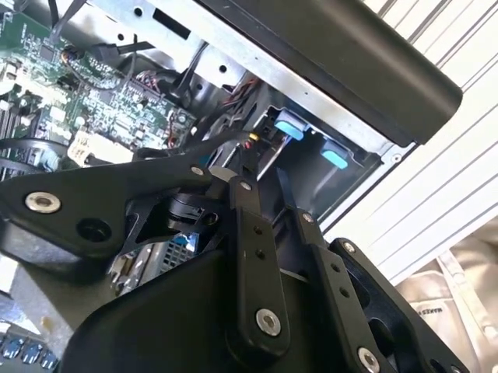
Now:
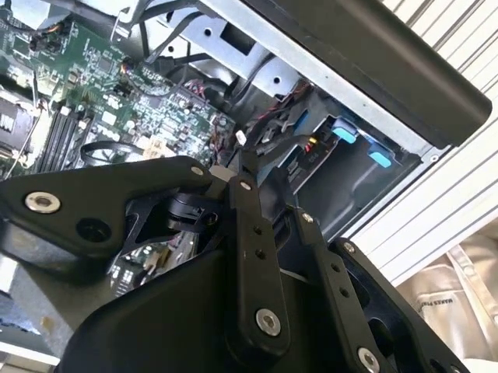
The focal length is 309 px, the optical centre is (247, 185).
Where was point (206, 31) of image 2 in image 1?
[136, 10]
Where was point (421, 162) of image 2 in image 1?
[381, 162]
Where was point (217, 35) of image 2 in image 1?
[149, 15]
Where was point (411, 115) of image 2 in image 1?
[364, 106]
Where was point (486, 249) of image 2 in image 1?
[480, 254]
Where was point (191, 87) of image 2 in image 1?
[143, 79]
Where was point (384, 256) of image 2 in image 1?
hidden
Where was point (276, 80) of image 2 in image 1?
[222, 68]
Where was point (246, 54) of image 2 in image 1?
[185, 37]
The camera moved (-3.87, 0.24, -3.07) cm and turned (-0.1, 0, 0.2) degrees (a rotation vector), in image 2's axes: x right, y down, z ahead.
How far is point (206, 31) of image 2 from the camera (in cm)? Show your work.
In image 1: (136, 10)
Lens distortion: small
With the camera's turn undone = (136, 10) rotated by (0.1, 0, -0.2) degrees = (135, 10)
Shift in x = 135 - 206 = -71 px
Pixels from centre = 135 - 247 = -112 px
Depth = (focal length · move right - pixels from centre · move ahead) / shift = (309 · (-3.87) - (-112) · (-3.07)) / (-71) = (-1195.83 - 343.84) / (-71) = -1539.67 / (-71) = 21.7 cm
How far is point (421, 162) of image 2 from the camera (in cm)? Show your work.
In image 1: (381, 162)
Lens distortion: small
With the camera's turn undone = (381, 162) rotated by (0.1, 0, -0.2) degrees = (381, 161)
Shift in x = 381 - 421 = -40 px
Pixels from centre = 381 - 247 = 134 px
Depth = (focal length · move right - pixels from centre · move ahead) / shift = (309 · (-3.87) - 134 · (-3.07)) / (-40) = (-1195.83 - (-411.38)) / (-40) = -784.45 / (-40) = 19.6 cm
